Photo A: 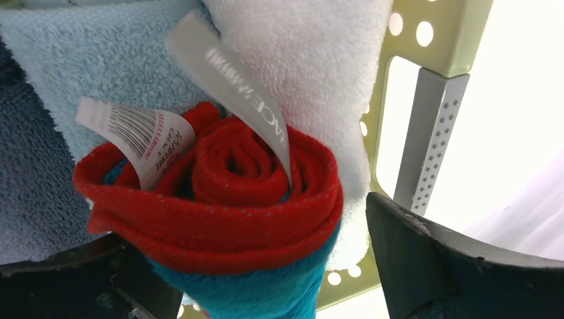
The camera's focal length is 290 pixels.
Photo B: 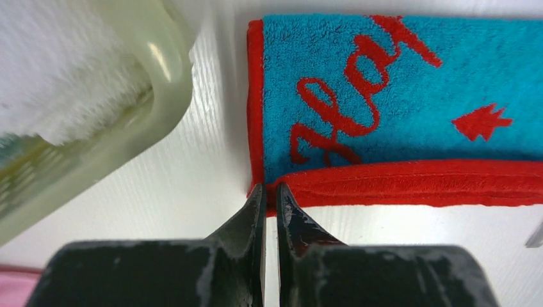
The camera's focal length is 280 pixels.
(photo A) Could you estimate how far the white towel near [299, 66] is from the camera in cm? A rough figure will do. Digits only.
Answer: 10
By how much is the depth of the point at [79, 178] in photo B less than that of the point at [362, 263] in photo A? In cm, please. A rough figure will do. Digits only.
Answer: 11
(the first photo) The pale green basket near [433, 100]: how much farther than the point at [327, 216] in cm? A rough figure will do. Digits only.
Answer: 3
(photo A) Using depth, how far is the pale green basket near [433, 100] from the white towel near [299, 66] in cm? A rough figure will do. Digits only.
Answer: 6
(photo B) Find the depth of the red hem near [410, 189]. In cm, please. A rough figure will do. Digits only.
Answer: 17
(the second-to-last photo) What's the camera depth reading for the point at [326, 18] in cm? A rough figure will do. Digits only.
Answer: 10
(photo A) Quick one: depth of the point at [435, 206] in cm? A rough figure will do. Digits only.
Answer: 31
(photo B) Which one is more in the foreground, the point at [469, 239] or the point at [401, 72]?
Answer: point at [401, 72]
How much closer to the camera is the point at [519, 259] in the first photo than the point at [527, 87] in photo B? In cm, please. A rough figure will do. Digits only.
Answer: 9
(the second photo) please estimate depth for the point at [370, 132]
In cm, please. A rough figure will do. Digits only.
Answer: 16
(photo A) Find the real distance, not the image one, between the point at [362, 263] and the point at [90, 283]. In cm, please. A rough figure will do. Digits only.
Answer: 16
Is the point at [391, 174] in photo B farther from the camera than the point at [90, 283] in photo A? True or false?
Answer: true
